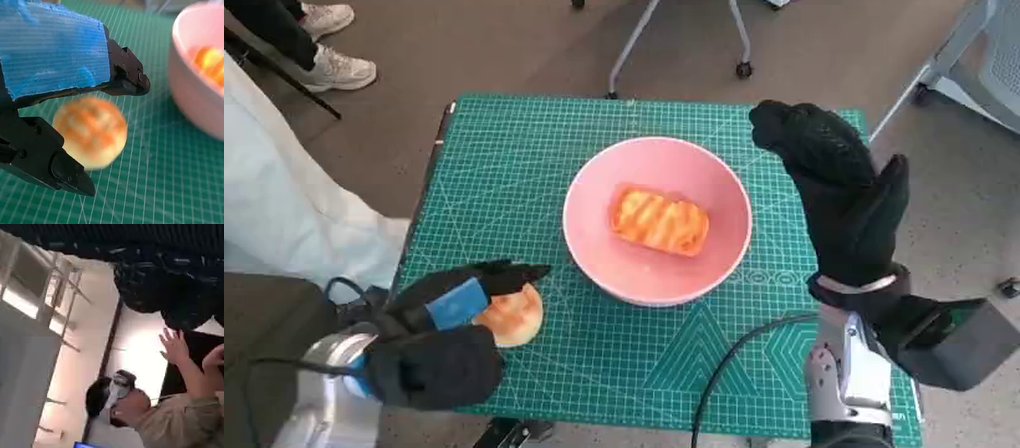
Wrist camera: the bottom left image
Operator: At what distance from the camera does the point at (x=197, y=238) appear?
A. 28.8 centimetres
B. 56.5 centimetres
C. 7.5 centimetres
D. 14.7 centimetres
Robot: C
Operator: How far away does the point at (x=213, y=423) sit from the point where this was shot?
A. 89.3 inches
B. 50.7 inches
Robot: B
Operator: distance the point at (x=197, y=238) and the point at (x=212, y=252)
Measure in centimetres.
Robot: 0.4 centimetres
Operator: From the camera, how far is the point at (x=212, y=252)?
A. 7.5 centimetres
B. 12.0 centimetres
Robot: A
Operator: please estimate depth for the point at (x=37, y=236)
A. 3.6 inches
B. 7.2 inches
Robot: A
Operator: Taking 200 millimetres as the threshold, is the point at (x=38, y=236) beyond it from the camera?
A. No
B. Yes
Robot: A
